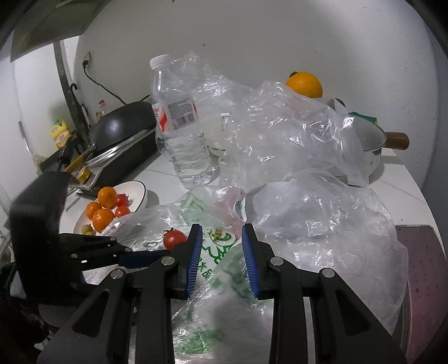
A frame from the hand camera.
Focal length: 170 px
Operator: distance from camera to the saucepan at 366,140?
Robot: 19 cm from the camera.
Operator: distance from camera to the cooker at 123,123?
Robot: 44 cm from the camera.
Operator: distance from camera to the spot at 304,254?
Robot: 12 cm from the camera.
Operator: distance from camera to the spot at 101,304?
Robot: 4 cm from the camera.
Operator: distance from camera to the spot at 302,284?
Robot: 6 cm from the camera.
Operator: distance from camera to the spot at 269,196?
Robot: 15 cm from the camera.
